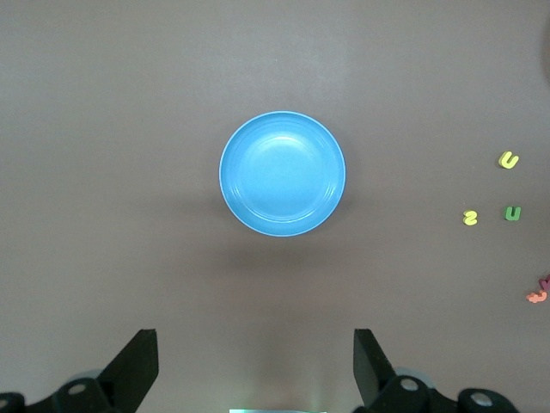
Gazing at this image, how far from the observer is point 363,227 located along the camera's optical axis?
56.4 cm

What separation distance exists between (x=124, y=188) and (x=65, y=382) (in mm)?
413

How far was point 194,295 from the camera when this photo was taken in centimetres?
59.5

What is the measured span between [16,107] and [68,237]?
0.218 meters

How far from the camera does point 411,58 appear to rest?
500 mm

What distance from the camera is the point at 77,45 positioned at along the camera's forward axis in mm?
496

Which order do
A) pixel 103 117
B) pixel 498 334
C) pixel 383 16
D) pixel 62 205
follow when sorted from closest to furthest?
pixel 383 16, pixel 103 117, pixel 62 205, pixel 498 334

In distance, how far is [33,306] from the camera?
23.65 inches

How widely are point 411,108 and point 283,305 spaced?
1.293 ft

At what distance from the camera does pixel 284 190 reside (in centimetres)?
54.2

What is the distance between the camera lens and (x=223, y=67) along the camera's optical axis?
1.651 feet

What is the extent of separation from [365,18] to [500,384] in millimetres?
710

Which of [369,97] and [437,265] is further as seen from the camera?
[437,265]

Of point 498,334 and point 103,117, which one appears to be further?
point 498,334

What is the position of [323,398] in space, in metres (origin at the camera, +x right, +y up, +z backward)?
(0.091, -0.372, -0.653)

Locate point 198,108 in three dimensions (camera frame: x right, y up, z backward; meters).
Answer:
(-0.124, 0.158, -0.518)

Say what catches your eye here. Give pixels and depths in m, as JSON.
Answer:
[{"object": "blue plate", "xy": [283, 172], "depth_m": 0.536}]

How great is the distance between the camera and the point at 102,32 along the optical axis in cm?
49.1
